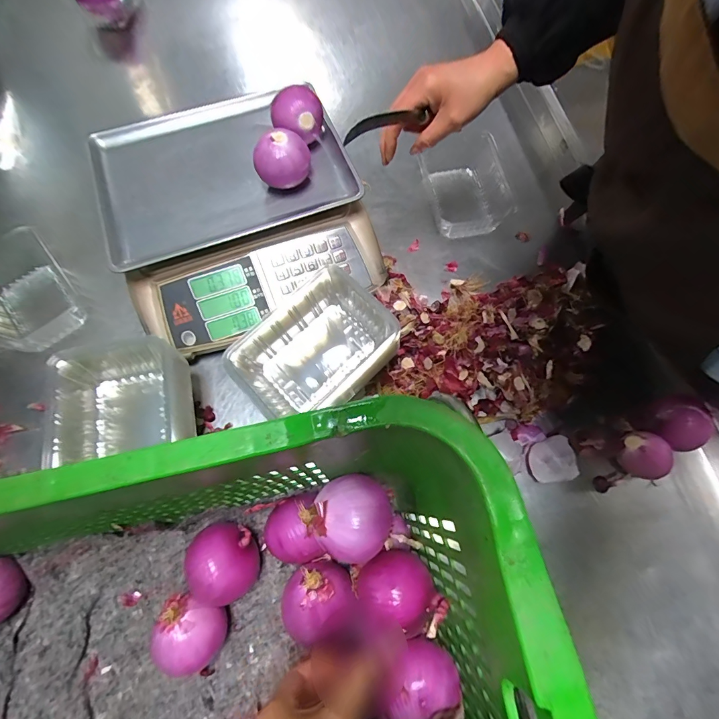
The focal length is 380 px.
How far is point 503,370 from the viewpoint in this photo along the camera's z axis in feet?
1.644

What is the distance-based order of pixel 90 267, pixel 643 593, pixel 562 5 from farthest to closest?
pixel 90 267 > pixel 643 593 > pixel 562 5

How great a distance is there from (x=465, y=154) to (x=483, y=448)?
595 millimetres

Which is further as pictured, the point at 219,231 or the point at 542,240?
the point at 542,240

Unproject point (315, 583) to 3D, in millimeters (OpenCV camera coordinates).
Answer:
(-42, 216, 366)

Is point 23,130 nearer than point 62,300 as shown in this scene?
No

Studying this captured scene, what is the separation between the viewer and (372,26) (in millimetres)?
764

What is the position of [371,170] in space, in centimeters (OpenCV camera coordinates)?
(2.1, -33.3, 67.0)

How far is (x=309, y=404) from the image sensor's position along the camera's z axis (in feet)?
1.503

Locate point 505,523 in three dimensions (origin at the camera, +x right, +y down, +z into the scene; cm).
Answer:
(7.6, 8.6, 19.8)

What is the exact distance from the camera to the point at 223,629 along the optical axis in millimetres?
389

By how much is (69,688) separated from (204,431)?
28.3 cm

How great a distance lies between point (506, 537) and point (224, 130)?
24.43 inches

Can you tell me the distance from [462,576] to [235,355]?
31.1cm

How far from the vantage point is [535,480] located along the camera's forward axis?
18.55 inches

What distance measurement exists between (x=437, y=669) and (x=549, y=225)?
63.1 cm

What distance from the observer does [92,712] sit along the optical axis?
0.390 meters

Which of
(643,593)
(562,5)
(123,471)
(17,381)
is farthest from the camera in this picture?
(17,381)

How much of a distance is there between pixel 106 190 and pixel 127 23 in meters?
0.571

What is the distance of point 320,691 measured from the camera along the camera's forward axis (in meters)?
0.284

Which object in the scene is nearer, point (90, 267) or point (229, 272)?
point (229, 272)

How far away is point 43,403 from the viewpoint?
0.502 meters

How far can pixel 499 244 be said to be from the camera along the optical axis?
591 millimetres
